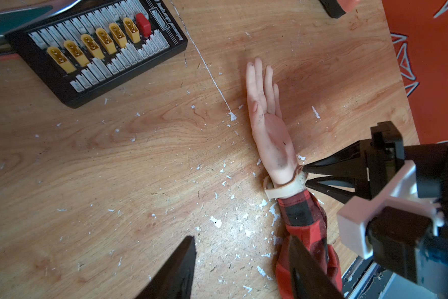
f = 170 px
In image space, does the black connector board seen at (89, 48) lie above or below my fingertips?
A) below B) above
B) above
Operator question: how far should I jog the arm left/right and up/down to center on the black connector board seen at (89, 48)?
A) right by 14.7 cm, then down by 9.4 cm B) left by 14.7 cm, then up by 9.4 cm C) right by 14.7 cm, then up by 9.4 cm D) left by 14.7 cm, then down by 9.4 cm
B) left by 14.7 cm, then up by 9.4 cm
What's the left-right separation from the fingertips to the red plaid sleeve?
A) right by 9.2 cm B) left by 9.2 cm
A) right by 9.2 cm
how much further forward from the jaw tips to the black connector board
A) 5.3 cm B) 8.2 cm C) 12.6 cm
C) 12.6 cm
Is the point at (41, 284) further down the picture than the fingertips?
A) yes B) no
A) yes
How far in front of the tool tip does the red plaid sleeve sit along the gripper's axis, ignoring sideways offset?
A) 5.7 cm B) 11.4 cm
B) 11.4 cm
